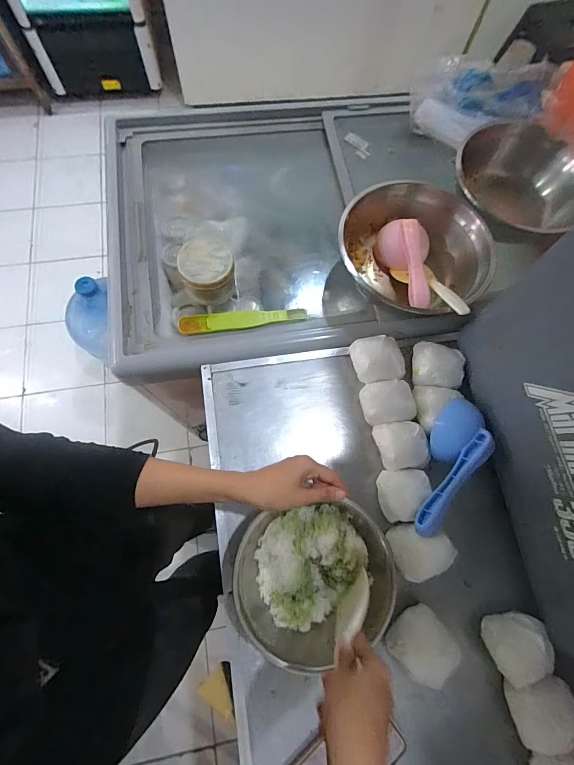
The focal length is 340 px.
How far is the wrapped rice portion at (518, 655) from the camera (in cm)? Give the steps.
Opposite edges: (504, 612), (535, 683)
Real size ≈ 10.0 cm
Size in the image = √((535 − 504)² + (683 − 612)²) = 77 px
Distance from the camera = focal length × real size ÷ size in the image = 340 × 10.0 ÷ 77 = 44.2 cm
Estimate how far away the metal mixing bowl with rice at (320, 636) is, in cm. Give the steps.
Opposite edges: (320, 505), (320, 673)
Real size ≈ 21.2 cm
Size in the image = 673 − 505 = 168 px
Distance from the camera = focal length × real size ÷ size in the image = 340 × 21.2 ÷ 168 = 42.9 cm
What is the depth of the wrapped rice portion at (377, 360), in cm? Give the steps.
Opposite edges: (350, 359), (404, 359)
Real size ≈ 8.7 cm
Size in the image = 404 − 350 = 54 px
Distance from the camera = focal length × real size ÷ size in the image = 340 × 8.7 ÷ 54 = 54.8 cm
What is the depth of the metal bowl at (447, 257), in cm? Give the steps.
Opposite edges: (339, 248), (494, 248)
Real size ≈ 26.6 cm
Size in the image = 494 − 339 = 155 px
Distance from the camera = focal length × real size ÷ size in the image = 340 × 26.6 ÷ 155 = 58.3 cm
